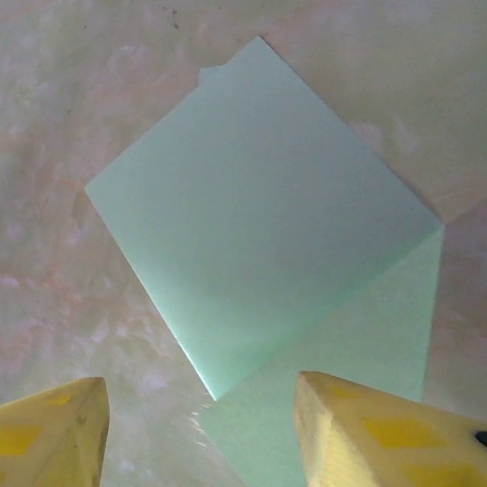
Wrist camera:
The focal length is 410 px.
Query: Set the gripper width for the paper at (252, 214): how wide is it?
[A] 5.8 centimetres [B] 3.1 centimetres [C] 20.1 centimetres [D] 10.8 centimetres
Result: [D]
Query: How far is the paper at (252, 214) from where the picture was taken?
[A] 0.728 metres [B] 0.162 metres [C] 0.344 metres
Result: [B]
